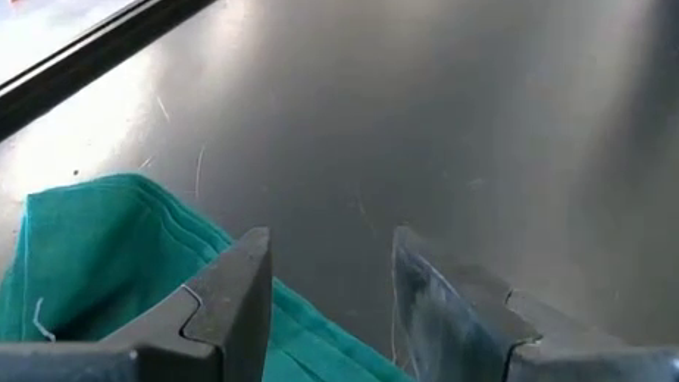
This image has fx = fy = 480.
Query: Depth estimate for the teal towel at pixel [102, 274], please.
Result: 214 millimetres.
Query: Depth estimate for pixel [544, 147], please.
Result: 300 millimetres.
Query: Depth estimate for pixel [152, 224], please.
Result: 229 millimetres.
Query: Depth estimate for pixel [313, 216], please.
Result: 269 millimetres.
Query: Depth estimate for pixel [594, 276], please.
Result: 244 millimetres.
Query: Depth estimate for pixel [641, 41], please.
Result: 368 millimetres.
